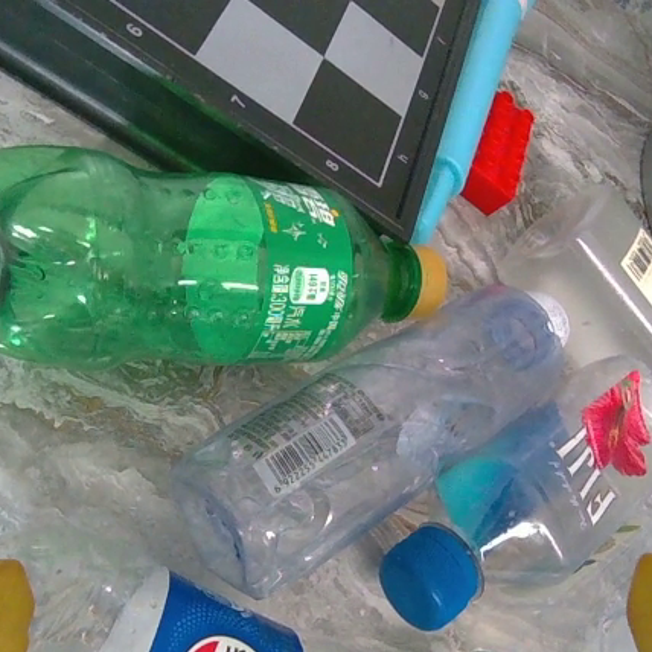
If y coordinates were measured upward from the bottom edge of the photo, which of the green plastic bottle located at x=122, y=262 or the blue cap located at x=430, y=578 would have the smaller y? the blue cap
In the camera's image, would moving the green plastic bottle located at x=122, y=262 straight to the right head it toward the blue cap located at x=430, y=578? yes
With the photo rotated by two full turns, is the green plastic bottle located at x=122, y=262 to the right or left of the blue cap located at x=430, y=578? left
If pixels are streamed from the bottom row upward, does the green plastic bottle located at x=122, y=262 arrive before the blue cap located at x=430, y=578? no
